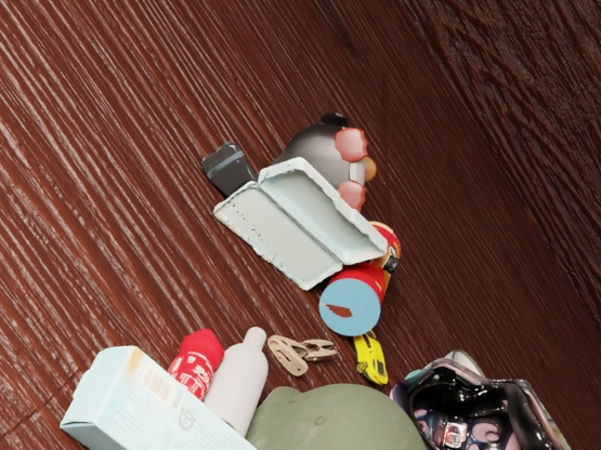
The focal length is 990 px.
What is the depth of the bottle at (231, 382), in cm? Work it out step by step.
Edges: (261, 327), (222, 420)
Physical size parallel to the image plane ≈ 9.9 cm
Apparent size = √((261 - 222)² + (420 - 327)²) = 101 px
Depth = focal length · physical size / apparent size = 990 · 9.9 / 101 = 97.0 cm
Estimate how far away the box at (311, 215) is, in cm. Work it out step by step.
Edges: (262, 169), (358, 264)
Physical size parallel to the image plane ≈ 16.5 cm
Apparent size = √((358 - 262)² + (264 - 169)²) = 135 px
Depth = focal length · physical size / apparent size = 990 · 16.5 / 135 = 121.0 cm
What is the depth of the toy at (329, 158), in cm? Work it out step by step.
Edges: (297, 132), (374, 177)
Physical size parallel to the image plane ≈ 13.0 cm
Apparent size = √((374 - 297)² + (177 - 132)²) = 89 px
Depth = focal length · physical size / apparent size = 990 · 13.0 / 89 = 144.6 cm
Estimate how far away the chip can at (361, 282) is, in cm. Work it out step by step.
Edges: (396, 234), (333, 332)
Physical size parallel to the image plane ≈ 16.3 cm
Apparent size = √((396 - 333)² + (332 - 234)²) = 117 px
Depth = focal length · physical size / apparent size = 990 · 16.3 / 117 = 137.9 cm
